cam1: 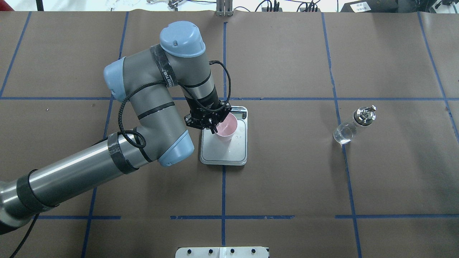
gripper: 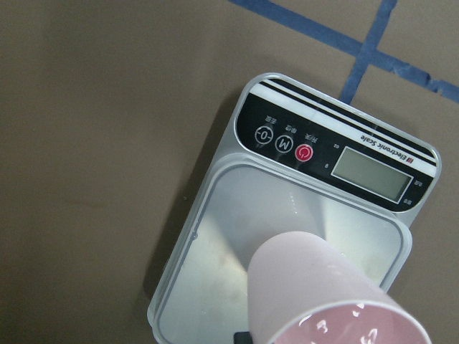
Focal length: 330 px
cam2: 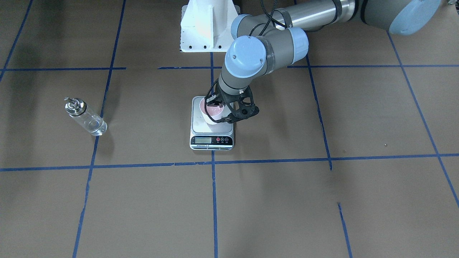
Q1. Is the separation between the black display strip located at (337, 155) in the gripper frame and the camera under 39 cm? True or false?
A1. true

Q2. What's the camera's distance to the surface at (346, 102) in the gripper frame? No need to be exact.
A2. 23 cm

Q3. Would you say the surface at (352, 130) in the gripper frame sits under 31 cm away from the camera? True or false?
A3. true

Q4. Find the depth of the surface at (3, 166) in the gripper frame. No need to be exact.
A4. 23 cm

